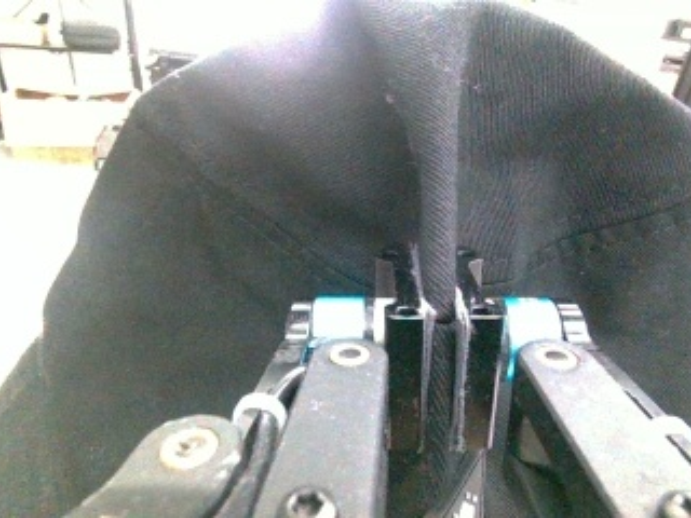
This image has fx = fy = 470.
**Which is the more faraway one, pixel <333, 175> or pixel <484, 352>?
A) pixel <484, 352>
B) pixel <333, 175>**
B) pixel <333, 175>

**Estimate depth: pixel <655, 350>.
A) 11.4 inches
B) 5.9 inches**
B) 5.9 inches

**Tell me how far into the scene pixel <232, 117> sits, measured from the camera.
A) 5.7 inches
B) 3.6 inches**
A) 5.7 inches

